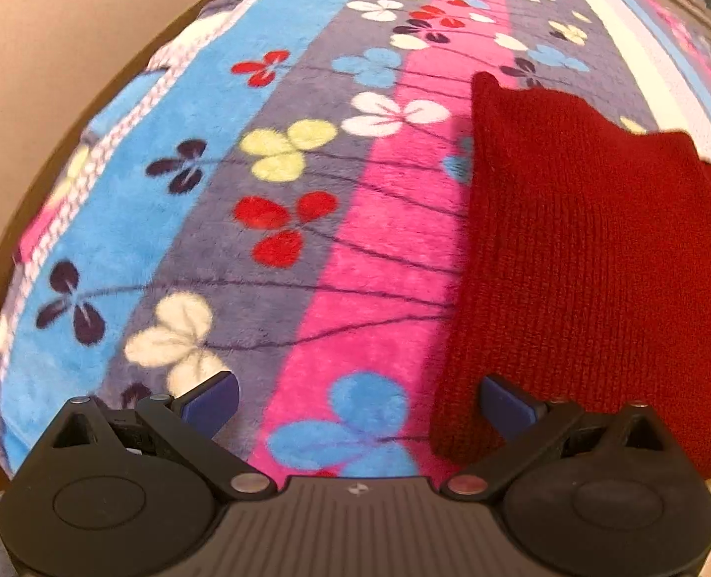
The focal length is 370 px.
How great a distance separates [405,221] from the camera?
0.22m

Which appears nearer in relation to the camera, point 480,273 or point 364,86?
point 480,273

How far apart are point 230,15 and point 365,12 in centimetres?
15.9

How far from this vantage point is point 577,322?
155 mm

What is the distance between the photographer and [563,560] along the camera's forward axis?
37 mm

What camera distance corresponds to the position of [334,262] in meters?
0.21

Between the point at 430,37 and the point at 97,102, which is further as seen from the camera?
the point at 97,102

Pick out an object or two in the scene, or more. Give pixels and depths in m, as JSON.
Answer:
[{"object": "dark red knitted garment", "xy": [595, 262], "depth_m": 0.166}, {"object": "plush floral blanket", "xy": [281, 233], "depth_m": 0.212}]

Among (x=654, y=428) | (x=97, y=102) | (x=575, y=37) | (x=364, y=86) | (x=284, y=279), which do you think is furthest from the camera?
(x=97, y=102)

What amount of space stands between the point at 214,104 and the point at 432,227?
0.20 meters

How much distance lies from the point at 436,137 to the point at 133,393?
262 millimetres

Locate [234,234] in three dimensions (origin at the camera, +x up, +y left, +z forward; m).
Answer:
(0.032, 0.072, 0.210)

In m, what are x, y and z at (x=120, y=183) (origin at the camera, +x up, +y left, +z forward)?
(0.078, 0.175, 0.225)

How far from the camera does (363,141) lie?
0.25 m

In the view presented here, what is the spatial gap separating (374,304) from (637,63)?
0.60 metres

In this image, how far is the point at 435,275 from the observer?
8.13 inches

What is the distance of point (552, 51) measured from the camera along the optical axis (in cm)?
33.8

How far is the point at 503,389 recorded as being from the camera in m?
0.12
